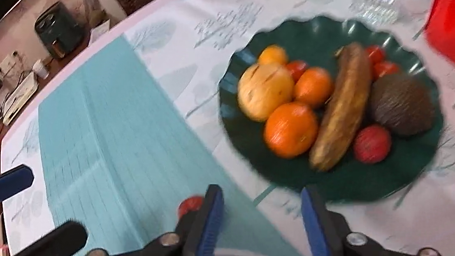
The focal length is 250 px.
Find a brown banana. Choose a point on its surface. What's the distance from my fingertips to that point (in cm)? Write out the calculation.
Where the fingertips would meet: pixel (264, 195), depth ~ 12.9 cm
Brown banana: pixel (343, 106), depth ~ 20.4 cm
Forward = object depth - fingertip depth = 20.4 - 12.9 = 7.5 cm
Right of the fingertips ~ 6.8 cm
Down from the fingertips ~ -5.3 cm
Total distance = sqrt(forward**2 + right**2 + down**2) = sqrt(7.5**2 + 6.8**2 + (-5.3)**2) = 11.4 cm
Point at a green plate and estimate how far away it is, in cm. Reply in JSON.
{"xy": [417, 172], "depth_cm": 18.8}
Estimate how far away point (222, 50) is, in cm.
33.0
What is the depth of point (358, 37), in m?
0.293
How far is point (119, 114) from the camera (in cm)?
29.7
